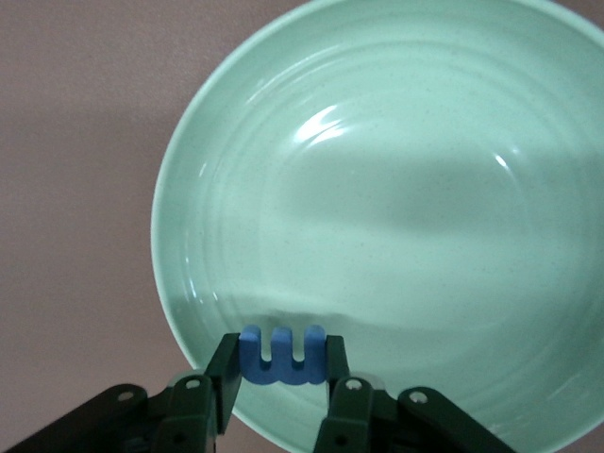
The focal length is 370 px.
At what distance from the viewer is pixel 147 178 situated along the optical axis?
0.174 metres

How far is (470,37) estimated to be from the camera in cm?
12.8

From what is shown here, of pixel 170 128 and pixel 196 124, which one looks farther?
pixel 170 128

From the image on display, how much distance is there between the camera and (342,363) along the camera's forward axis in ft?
0.441

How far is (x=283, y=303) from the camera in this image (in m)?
0.176

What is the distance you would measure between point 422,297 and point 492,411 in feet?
0.197

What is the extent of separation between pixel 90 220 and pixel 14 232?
4.7cm

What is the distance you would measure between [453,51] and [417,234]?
7.2cm

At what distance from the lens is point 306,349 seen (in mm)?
149

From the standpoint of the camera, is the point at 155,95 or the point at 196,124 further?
the point at 155,95

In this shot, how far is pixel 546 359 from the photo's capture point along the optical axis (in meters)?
0.157

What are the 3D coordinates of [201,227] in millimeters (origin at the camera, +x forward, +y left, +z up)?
(165, 47, 1)

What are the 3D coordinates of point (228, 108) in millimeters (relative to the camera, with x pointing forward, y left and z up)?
(145, 30, 49)

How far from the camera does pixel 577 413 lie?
14.5 cm

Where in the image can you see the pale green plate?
(397, 190)

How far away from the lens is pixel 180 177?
0.490 ft

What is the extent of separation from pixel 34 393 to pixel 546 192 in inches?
11.60
